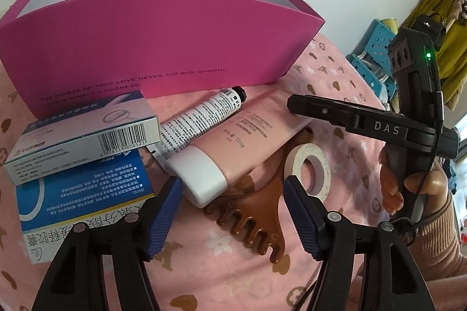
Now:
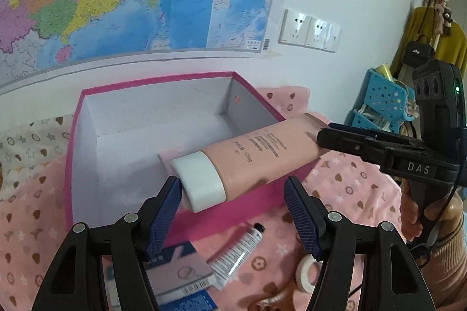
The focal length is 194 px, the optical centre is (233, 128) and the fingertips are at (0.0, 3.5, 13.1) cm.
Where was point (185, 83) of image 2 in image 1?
out of view
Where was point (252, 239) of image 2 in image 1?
[226, 101]
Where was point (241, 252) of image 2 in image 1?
[207, 115]
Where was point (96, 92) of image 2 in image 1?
out of view
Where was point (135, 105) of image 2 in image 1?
out of view
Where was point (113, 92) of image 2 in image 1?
out of view
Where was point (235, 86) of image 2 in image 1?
out of view
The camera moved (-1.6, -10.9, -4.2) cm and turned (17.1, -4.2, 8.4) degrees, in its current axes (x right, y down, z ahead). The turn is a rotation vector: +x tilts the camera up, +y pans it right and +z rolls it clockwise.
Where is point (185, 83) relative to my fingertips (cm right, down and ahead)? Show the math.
In image 1: out of view, so can't triangulate
Depth ≈ 32.8 cm
Right of the camera ≈ -8.4 cm
Down from the camera ≈ -7.9 cm
Offset = (right, down, depth) - fingertips = (-8.4, -7.9, 32.8) - (0.0, 3.5, 13.1) = (-8.4, -11.4, 19.7) cm
If I closed now, would that point be between the fingertips? no
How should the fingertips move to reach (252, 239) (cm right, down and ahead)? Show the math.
In image 1: (226, 101)
Lens distortion: too large to triangulate
Depth ≈ 20.7 cm
Right of the camera ≈ 2.3 cm
Down from the camera ≈ 13.6 cm
Offset = (right, down, depth) - fingertips = (2.3, 13.6, 20.7) - (0.0, 3.5, 13.1) = (2.3, 10.1, 7.6) cm
If I closed now, would that point be between the fingertips? no
